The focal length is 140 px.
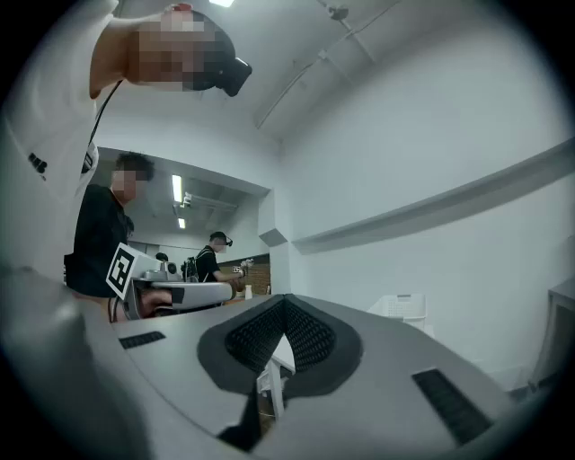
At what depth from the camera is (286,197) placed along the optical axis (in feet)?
5.287

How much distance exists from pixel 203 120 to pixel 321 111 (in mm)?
1446

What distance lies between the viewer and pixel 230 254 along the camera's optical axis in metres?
3.332

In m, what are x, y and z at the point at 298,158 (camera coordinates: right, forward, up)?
(0.139, 1.557, 0.839)

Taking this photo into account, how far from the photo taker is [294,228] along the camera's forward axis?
143.8cm

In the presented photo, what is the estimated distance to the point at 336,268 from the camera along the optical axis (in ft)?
3.741

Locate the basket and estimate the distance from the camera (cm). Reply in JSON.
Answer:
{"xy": [400, 308], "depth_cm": 57.0}

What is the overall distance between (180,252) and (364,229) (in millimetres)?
5983

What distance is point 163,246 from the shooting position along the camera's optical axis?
406.7 cm

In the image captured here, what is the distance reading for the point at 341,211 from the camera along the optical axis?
100.6cm

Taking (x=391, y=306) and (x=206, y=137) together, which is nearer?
(x=391, y=306)

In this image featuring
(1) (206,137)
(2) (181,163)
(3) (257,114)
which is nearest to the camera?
(2) (181,163)

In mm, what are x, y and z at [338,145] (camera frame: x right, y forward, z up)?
(472, 1102, 748)

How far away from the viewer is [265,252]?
6.457 feet

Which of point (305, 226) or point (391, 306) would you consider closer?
point (391, 306)

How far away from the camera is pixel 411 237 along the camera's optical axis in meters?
0.705

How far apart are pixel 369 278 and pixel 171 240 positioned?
20.334 feet

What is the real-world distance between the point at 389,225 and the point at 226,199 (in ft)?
11.530
